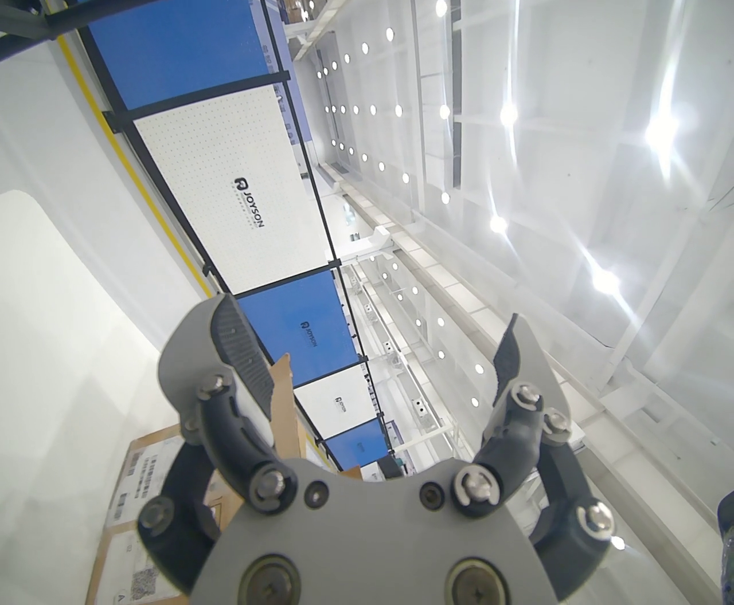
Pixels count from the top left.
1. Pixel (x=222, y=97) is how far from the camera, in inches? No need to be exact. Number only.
69
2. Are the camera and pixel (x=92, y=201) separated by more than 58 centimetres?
yep
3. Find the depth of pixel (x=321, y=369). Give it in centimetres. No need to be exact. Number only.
336
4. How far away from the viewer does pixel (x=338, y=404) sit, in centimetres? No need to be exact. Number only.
375
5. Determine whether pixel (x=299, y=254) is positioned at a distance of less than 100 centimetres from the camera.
nope
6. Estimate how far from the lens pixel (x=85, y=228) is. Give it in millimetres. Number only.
1197
